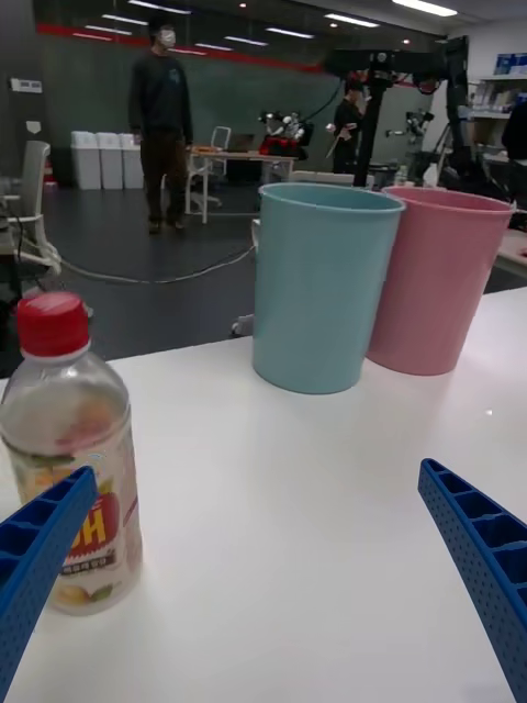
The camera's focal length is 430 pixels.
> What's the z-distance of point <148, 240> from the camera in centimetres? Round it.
Roughly 442 cm
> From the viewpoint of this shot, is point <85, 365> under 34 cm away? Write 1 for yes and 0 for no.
1
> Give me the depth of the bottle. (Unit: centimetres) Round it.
Roughly 21 cm
